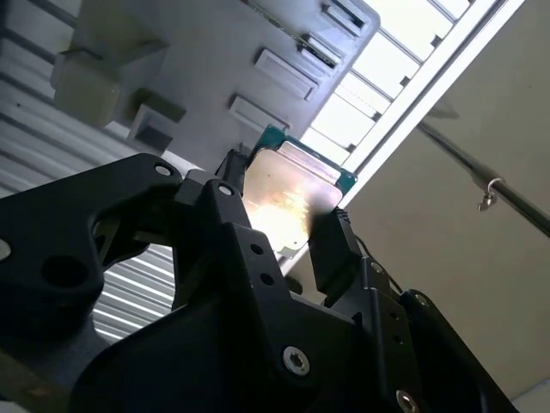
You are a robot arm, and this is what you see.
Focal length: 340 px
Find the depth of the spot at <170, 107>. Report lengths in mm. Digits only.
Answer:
311
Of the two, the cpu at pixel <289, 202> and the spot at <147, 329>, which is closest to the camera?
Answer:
spot at <147, 329>
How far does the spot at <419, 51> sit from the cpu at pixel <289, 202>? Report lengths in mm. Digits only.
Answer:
245
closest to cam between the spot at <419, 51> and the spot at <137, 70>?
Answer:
spot at <137, 70>
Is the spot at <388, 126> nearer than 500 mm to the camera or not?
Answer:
yes
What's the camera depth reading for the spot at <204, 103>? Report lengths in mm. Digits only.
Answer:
320
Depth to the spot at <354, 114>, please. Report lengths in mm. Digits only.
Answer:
334
